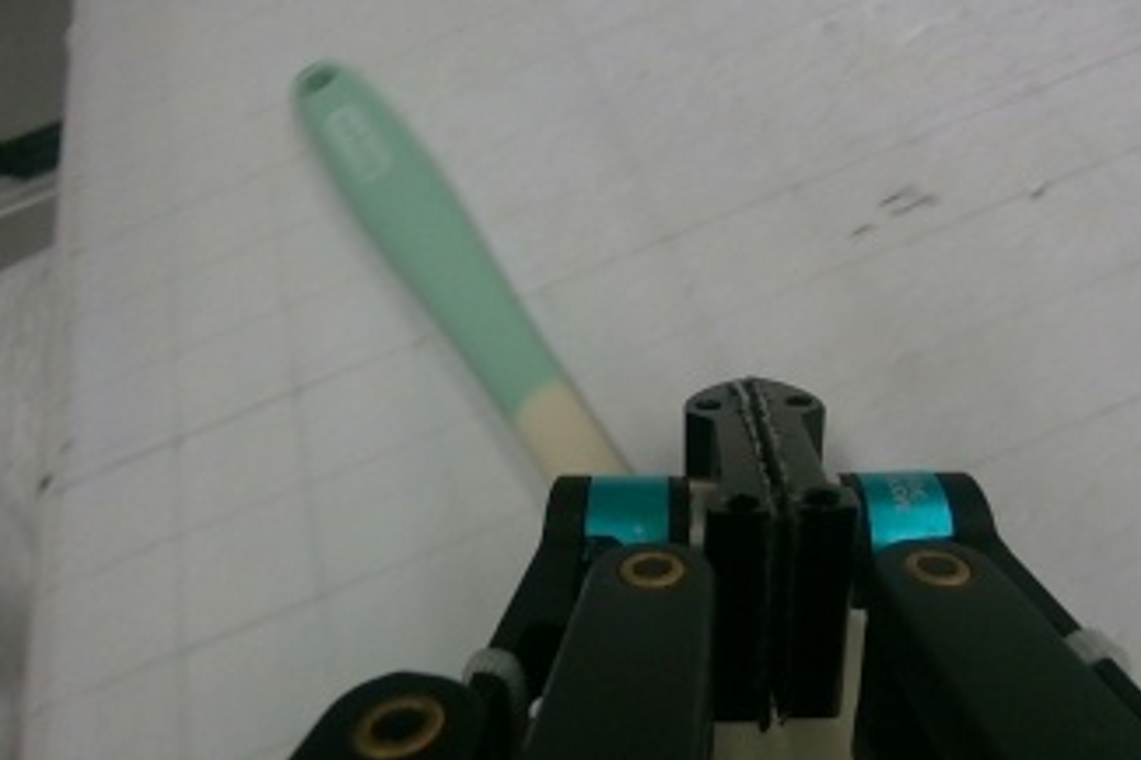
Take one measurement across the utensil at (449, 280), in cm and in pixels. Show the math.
True size ≈ 1.5 cm
Opposite edges: (419, 300), (490, 255)
Size in pixels = √((490 − 419)² + (300 − 255)²) = 84 px
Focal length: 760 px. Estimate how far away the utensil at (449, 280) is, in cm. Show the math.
Distance = focal length × true size ÷ size in pixels = 760 × 1.5 ÷ 84 = 13.6 cm
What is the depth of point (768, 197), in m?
0.134
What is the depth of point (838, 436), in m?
0.112
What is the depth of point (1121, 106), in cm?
12.9
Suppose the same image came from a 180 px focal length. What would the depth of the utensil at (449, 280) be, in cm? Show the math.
Distance = focal length × true size ÷ size in pixels = 180 × 1.5 ÷ 84 = 3.2 cm
